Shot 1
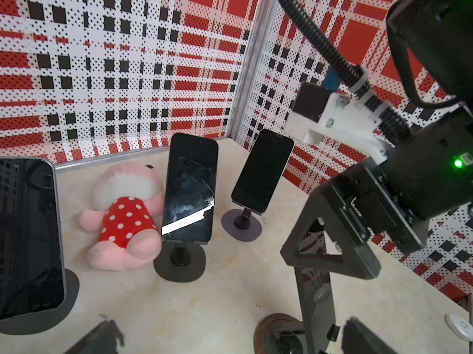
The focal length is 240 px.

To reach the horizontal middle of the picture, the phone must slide right.
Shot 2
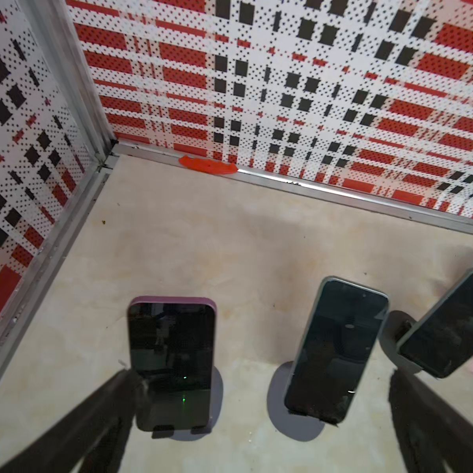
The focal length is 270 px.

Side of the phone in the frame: right.
